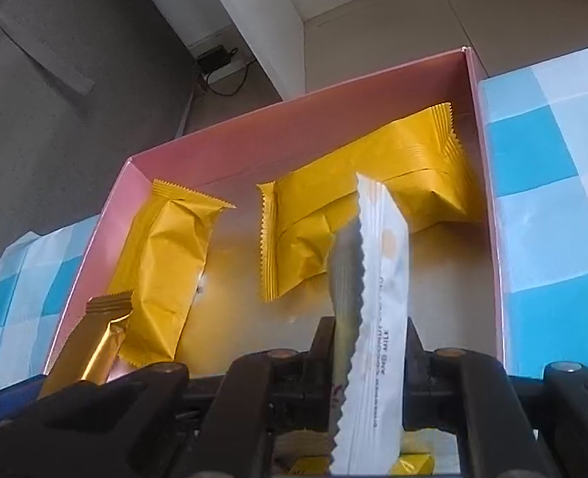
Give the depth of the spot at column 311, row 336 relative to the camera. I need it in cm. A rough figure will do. 25
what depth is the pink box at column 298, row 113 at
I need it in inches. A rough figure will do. 12
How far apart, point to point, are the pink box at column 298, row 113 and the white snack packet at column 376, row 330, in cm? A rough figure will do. 23
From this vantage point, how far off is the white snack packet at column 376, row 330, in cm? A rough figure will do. 10
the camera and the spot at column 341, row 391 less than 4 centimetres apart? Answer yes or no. No.
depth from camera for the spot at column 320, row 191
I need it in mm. 246
